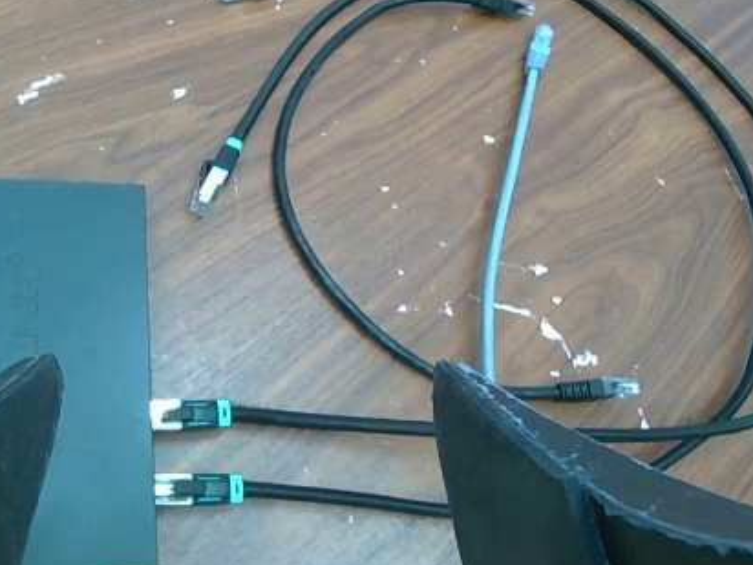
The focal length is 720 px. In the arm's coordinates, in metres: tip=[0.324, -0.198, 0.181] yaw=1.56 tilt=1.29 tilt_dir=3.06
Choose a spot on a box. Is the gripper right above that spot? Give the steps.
Box: at (15, 308)
Going straight down, the gripper lands at: (166, 479)
Error right in the image ≈ -0.065 m
Error up in the image ≈ 0.061 m
Image right, in the arm's axes = (cos(yaw), sin(yaw)) = (cos(1.56), sin(1.56)) = (0.011, 1.000)
Image up, in the arm's axes = (-sin(yaw), cos(yaw)) = (-1.000, 0.011)
Move = error right * image right + error up * image up = -0.065 * (0.011, 1.000) + 0.061 * (-1.000, 0.011) = (-0.062, -0.064) m
Target = tip + move = (0.324, -0.198) + (-0.062, -0.064) = (0.262, -0.262) m
Distance to move = sqrt((-0.062)^2 + (-0.064)^2) = 0.089 m
Lined up (within 0.02 m)? 0.089 >= 0.02, so no
